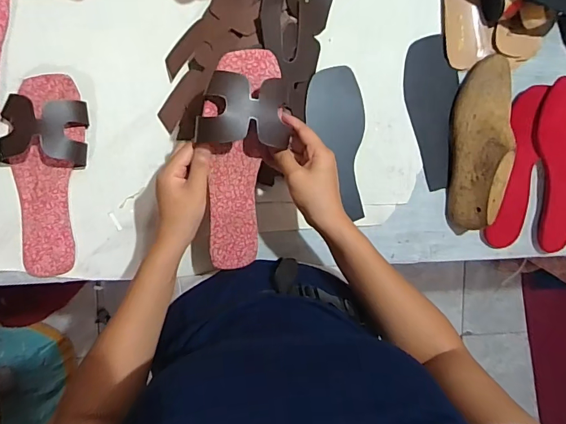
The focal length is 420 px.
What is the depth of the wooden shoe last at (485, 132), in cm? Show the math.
Edge pixels: (489, 54), (478, 230)
True span ≈ 23.5 cm
Apparent span = √((489 - 478)² + (230 - 54)²) = 176 px
Distance = focal length × true span / apparent span = 420 × 23.5 / 176 = 56.1 cm
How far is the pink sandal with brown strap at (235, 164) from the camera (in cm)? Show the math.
Edge pixels: (250, 48), (234, 268)
True span ≈ 24.0 cm
Apparent span = √((250 - 234)² + (268 - 48)²) = 221 px
Distance = focal length × true span / apparent span = 420 × 24.0 / 221 = 45.6 cm
